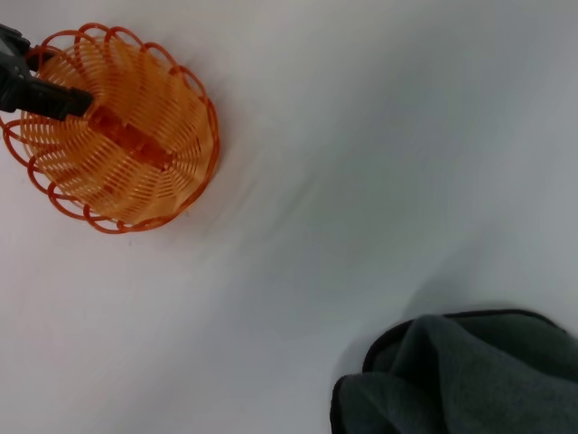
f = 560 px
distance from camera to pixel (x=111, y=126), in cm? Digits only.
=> 37
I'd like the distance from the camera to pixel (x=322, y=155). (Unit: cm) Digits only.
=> 36
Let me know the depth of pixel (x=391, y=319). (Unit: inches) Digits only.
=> 14
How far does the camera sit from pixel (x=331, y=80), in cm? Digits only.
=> 36
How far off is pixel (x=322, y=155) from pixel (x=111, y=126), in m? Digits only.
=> 0.14
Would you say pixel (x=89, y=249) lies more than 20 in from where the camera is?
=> No
